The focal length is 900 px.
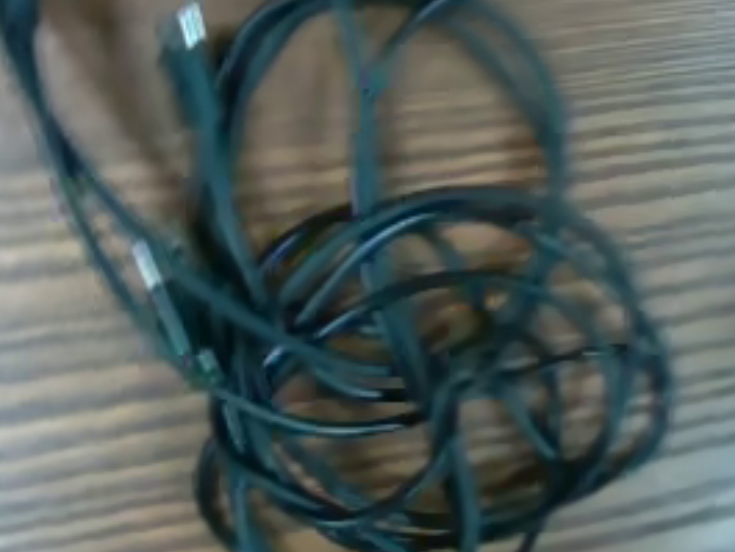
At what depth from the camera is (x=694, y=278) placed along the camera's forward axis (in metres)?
0.236

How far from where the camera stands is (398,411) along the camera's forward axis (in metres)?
0.225

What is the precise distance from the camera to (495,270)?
0.224 meters

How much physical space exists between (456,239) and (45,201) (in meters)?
0.094

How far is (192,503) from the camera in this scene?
0.222 metres

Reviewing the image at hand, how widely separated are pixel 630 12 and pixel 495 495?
12.8 cm

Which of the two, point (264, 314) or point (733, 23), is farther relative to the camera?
point (733, 23)

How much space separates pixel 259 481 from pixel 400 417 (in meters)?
0.036

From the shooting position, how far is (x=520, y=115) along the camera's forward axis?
22.2 centimetres

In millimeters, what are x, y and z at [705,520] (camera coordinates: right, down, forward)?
(99, 71, 248)

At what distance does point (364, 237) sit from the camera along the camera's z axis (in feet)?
0.699

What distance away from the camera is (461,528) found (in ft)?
0.692

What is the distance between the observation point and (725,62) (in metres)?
0.229

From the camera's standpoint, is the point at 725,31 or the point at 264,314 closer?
the point at 264,314

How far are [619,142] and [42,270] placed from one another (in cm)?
14.1

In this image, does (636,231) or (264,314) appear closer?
(264,314)

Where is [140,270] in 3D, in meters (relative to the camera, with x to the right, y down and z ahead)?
(-0.051, -0.001, 0.211)
